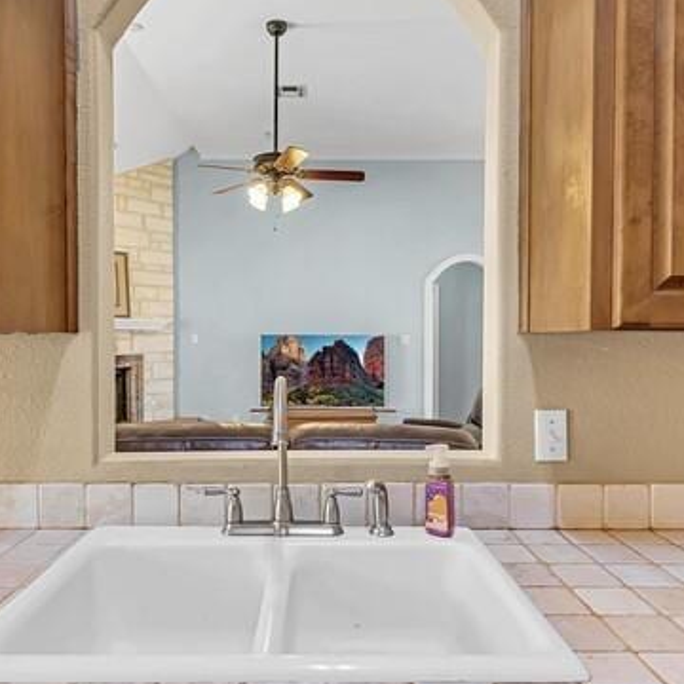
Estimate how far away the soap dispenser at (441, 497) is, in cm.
145.3
